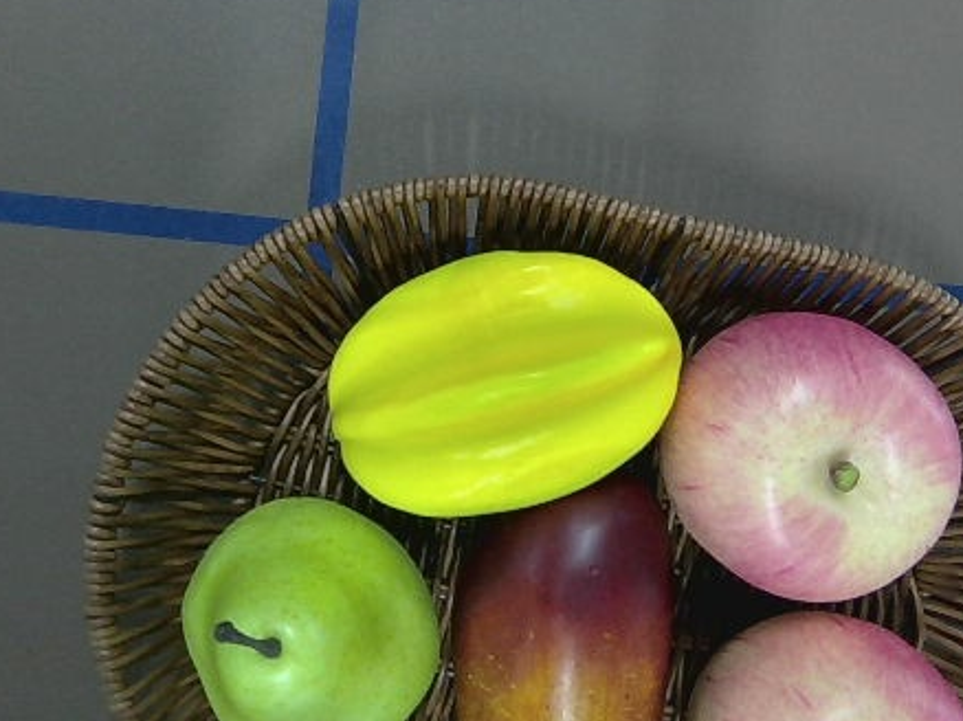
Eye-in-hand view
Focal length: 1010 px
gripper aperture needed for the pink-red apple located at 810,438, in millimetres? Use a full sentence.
Side to side, the width of the pink-red apple located at 810,438 is about 83 millimetres.
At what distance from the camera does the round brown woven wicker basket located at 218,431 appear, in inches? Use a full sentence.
The round brown woven wicker basket located at 218,431 appears at a camera distance of 12.4 inches.
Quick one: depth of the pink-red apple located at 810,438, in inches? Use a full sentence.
From where the picture was taken, the pink-red apple located at 810,438 is about 10.8 inches away.
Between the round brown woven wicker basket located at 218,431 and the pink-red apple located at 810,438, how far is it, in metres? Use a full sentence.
The 3D distance between the pink-red apple located at 810,438 and the round brown woven wicker basket located at 218,431 comes to 0.175 metres.
